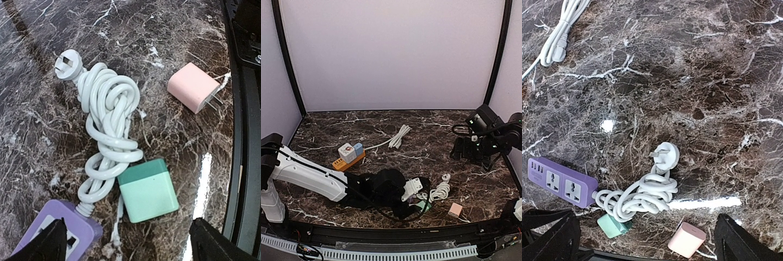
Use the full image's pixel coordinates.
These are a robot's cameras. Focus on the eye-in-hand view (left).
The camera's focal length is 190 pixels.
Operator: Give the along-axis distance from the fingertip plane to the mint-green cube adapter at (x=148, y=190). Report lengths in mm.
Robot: 46
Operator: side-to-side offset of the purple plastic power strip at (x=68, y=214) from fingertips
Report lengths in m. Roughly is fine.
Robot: left 0.05
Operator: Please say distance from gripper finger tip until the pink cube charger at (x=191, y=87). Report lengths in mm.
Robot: 144
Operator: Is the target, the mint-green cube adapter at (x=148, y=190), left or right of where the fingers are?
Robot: right
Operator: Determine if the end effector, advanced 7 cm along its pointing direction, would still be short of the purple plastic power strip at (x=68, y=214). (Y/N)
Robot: N.
